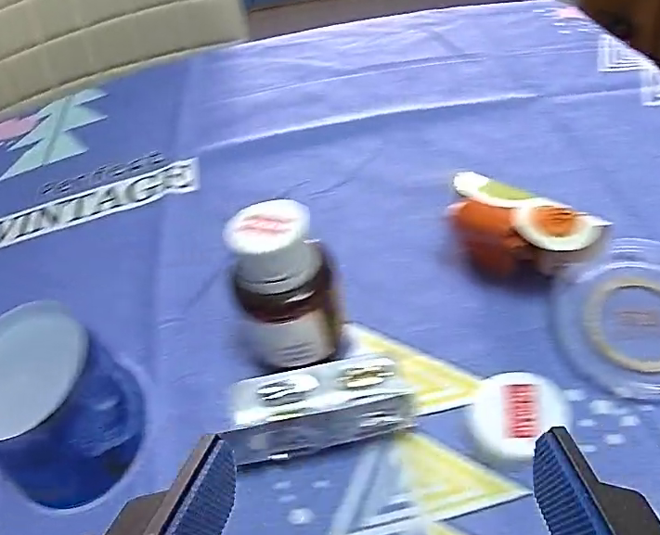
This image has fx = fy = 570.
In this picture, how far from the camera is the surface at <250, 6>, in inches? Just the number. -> 111.2
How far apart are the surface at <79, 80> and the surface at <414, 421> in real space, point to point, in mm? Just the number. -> 667
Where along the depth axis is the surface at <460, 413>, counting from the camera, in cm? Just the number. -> 22.4
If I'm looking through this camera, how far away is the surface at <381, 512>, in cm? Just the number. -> 20.0
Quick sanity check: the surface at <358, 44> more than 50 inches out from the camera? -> No.
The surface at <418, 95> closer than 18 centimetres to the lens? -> No.
